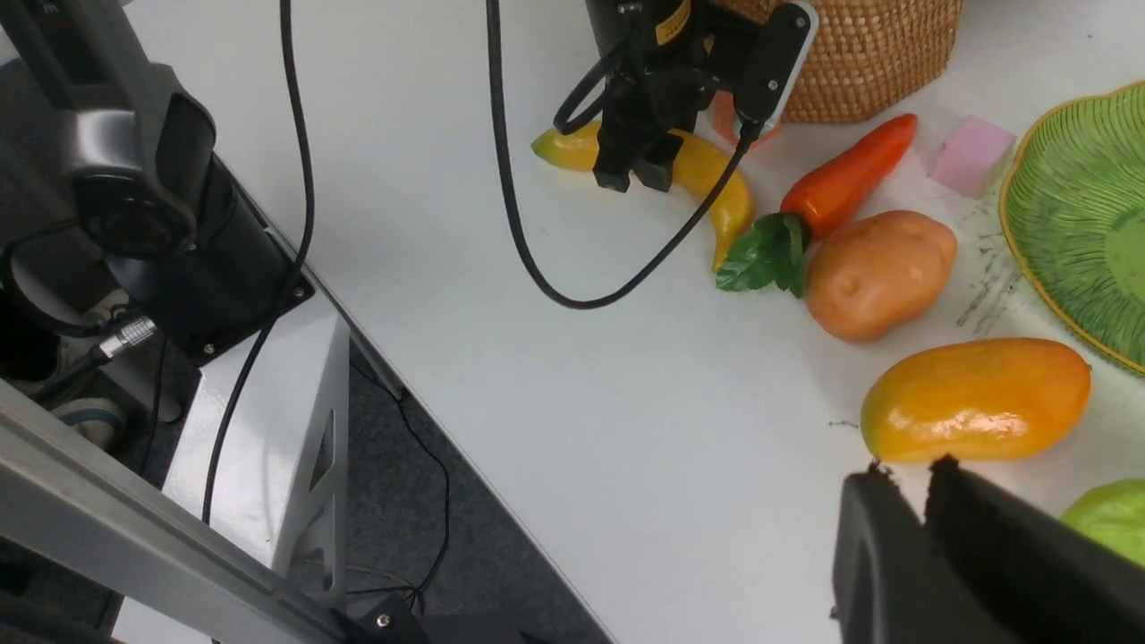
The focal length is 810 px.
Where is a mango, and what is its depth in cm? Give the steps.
Location: (975, 399)
Edge pixels: (973, 341), (977, 460)
Apparent size = √((977 - 973)² + (460 - 341)²) = 119 px
True size ≈ 6.3 cm
Distance = focal length × true size / apparent size = 810 × 6.3 / 119 = 42.9 cm
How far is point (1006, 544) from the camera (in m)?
0.090
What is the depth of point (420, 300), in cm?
57.3
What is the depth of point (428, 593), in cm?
126.4
